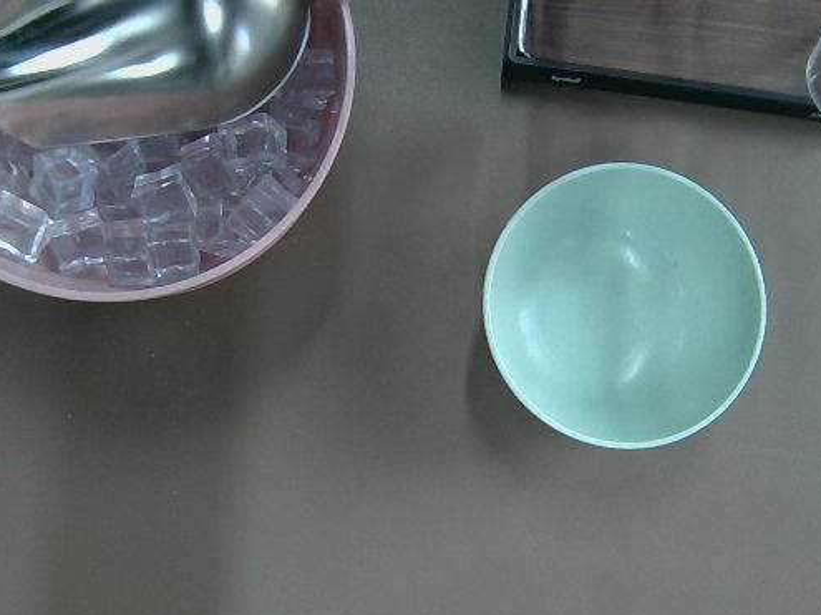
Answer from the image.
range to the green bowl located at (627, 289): 16.0 inches
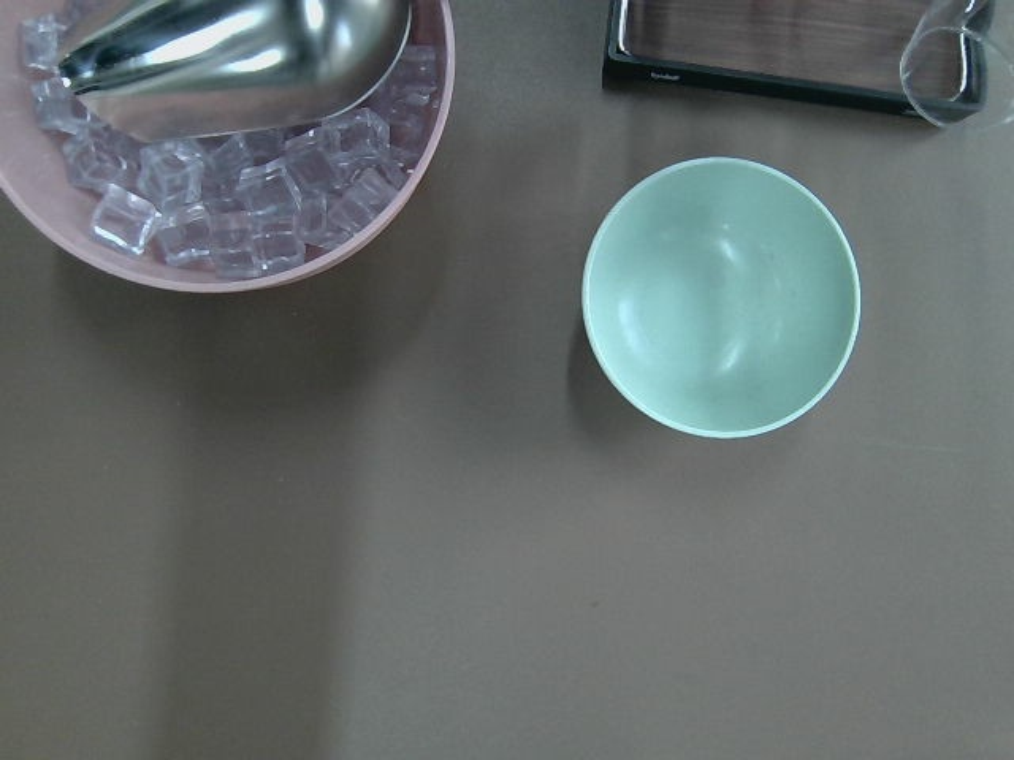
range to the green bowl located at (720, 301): 15.6 inches
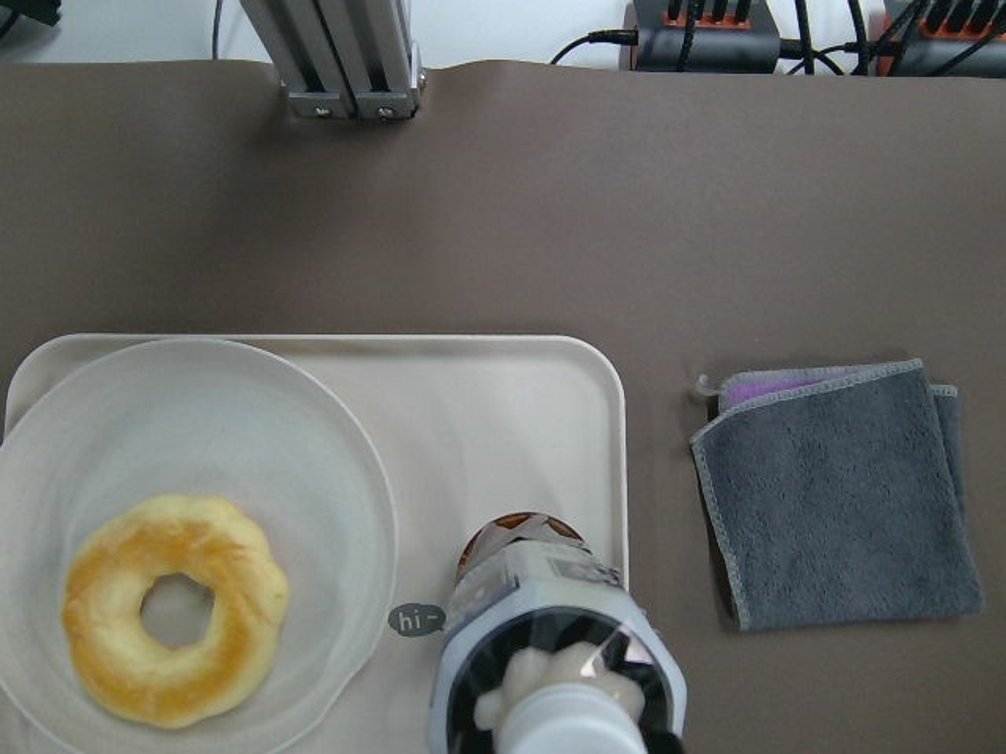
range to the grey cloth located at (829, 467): 14.4 inches
